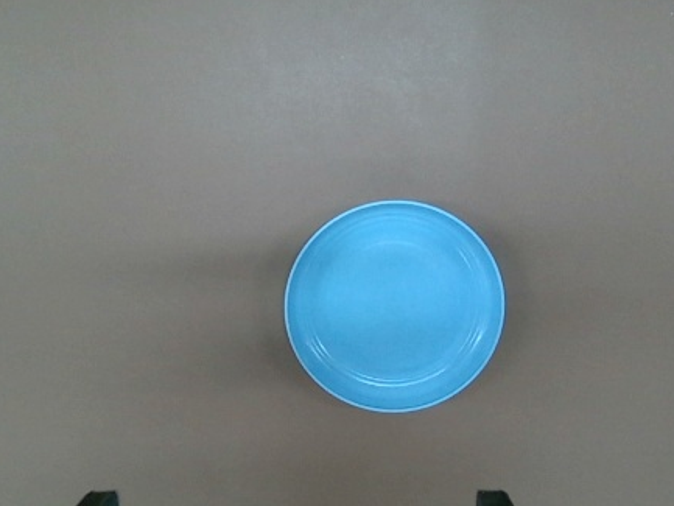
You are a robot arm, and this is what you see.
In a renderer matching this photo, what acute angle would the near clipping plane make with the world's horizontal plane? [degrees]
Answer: 10
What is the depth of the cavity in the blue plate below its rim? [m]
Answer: 0.017
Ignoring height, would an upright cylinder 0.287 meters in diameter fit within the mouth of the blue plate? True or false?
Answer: false
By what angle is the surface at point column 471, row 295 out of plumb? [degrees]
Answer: 71
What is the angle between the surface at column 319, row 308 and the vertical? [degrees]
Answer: 74
